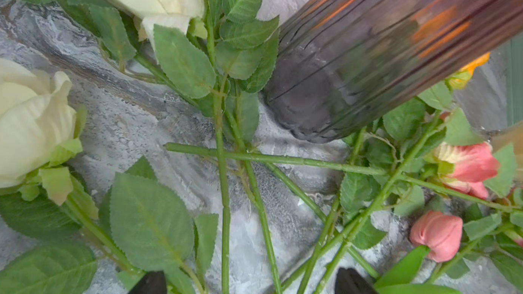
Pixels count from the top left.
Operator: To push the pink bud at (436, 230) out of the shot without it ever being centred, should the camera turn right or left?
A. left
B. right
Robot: A. left
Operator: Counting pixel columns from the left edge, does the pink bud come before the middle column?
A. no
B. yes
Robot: A. no
